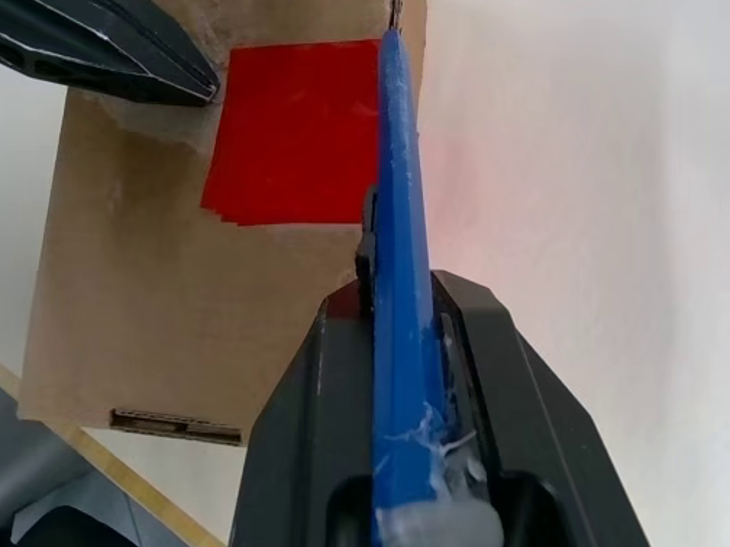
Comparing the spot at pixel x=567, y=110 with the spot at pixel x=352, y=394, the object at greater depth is the spot at pixel x=567, y=110.
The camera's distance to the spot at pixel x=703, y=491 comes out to 16.8 cm.
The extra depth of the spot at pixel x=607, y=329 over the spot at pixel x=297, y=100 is 3.5 cm.
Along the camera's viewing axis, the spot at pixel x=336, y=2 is 14.5 cm out.
